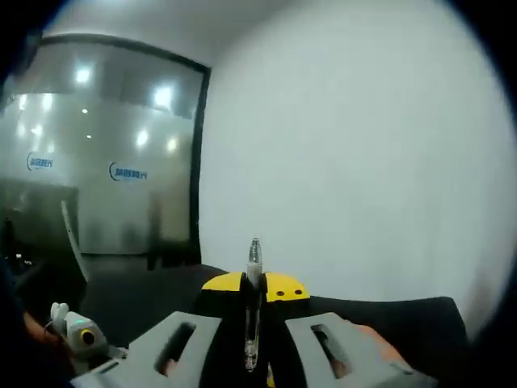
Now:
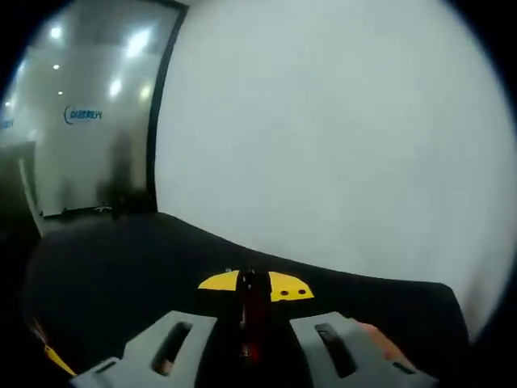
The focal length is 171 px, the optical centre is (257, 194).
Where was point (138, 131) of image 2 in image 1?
[181, 190]
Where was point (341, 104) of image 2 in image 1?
[354, 181]
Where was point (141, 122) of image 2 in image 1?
[183, 183]
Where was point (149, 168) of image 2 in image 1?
[191, 224]
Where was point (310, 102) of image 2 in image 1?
[332, 180]
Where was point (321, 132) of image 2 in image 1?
[341, 204]
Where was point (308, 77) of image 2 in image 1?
[329, 159]
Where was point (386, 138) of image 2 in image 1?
[387, 202]
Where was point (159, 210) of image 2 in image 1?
[203, 262]
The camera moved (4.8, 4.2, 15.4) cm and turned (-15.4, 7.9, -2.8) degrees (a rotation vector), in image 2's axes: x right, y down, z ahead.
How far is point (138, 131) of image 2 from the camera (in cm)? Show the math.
Same point in image 1: (181, 190)
Lens distortion: too large to triangulate
Depth ≈ 72.1 cm
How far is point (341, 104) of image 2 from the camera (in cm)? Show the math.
Same point in image 1: (354, 181)
Lens distortion: too large to triangulate
Depth ≈ 29.0 cm
